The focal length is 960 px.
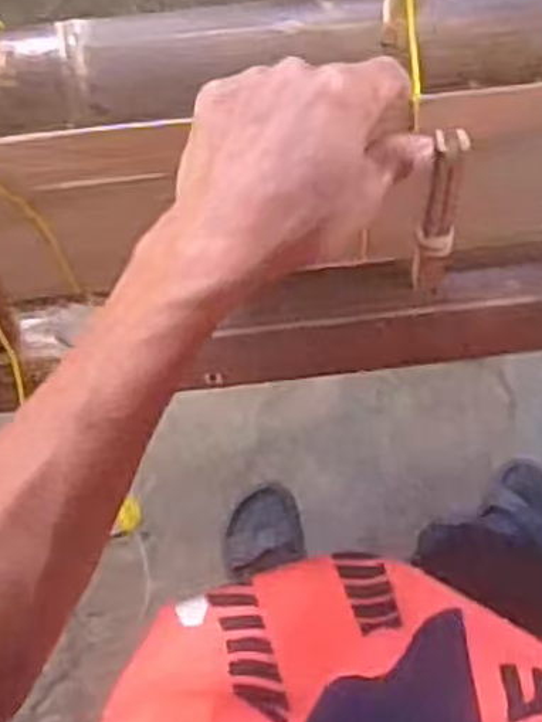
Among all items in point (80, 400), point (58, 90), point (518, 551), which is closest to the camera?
point (80, 400)

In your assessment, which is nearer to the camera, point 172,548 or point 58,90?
point 58,90

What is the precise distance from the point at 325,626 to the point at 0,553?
0.19 meters

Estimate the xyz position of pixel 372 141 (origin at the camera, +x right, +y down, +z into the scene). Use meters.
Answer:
(0.040, -0.087, 0.375)

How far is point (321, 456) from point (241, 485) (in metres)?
0.11

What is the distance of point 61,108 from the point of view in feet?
1.48

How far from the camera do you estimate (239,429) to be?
50.42 inches

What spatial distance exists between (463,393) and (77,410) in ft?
3.35

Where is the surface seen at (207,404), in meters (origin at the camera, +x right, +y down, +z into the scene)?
(-0.084, 0.058, 1.280)

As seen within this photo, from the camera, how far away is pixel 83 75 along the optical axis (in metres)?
0.45

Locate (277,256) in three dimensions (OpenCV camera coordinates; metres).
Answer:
(0.002, -0.036, 0.330)

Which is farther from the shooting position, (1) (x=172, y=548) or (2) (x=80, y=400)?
(1) (x=172, y=548)

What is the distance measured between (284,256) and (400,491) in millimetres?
961

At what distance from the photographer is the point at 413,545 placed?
124.0 centimetres

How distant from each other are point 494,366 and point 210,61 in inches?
35.76

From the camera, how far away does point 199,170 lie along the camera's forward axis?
0.35 meters

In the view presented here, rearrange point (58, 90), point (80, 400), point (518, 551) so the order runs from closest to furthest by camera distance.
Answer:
point (80, 400)
point (58, 90)
point (518, 551)

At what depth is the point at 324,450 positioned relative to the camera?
1276mm

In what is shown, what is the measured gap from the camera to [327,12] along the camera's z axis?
17.83 inches

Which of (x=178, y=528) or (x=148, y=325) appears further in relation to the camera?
(x=178, y=528)

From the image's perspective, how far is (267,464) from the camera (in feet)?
4.19

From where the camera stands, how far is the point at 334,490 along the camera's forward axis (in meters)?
1.27

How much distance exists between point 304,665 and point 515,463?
854 mm
